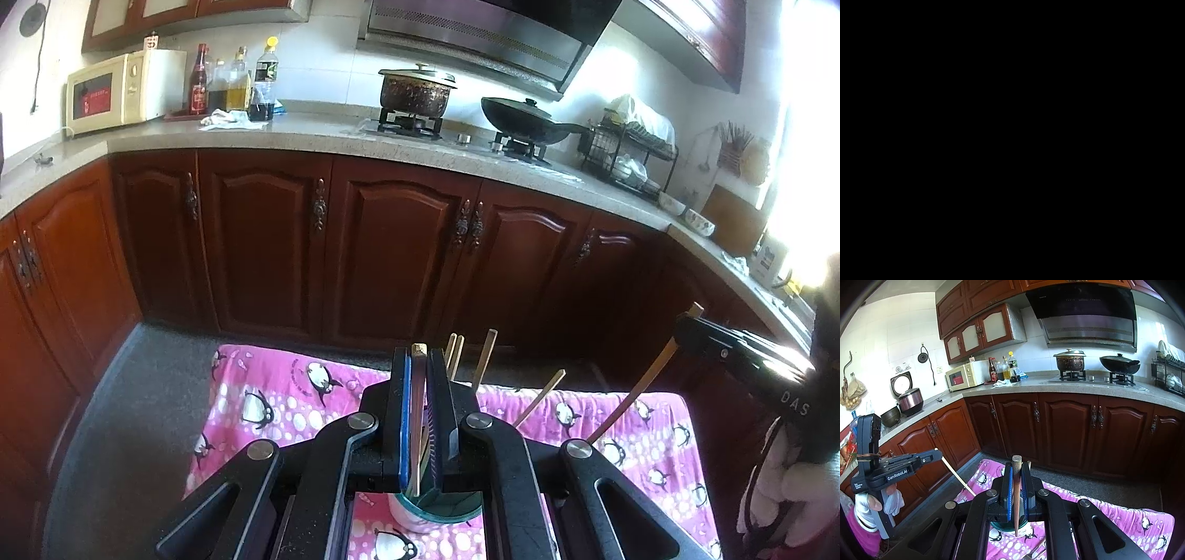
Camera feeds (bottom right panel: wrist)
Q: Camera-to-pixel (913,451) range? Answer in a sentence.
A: The camera is 88.7 cm from pixel (913,451).
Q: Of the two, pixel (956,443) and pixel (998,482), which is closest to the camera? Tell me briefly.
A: Pixel (998,482), by the look of it.
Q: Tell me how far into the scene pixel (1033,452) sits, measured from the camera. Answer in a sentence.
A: It's 115.5 cm away.
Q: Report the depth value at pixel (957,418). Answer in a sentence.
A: That's 123.9 cm.
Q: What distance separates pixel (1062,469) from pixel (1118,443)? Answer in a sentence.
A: They're about 52.6 cm apart.
